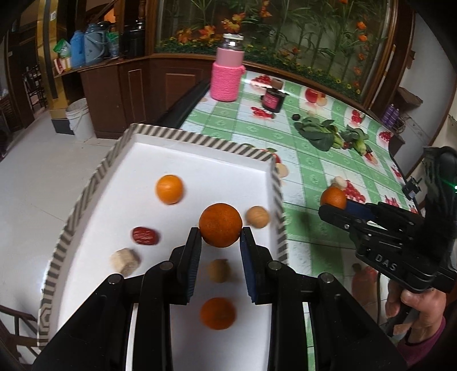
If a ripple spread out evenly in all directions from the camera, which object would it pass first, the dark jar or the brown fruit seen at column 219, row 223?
The brown fruit
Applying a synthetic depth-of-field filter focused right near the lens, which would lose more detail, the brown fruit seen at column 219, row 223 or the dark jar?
The dark jar
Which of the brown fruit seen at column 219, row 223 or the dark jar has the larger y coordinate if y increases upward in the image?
The dark jar
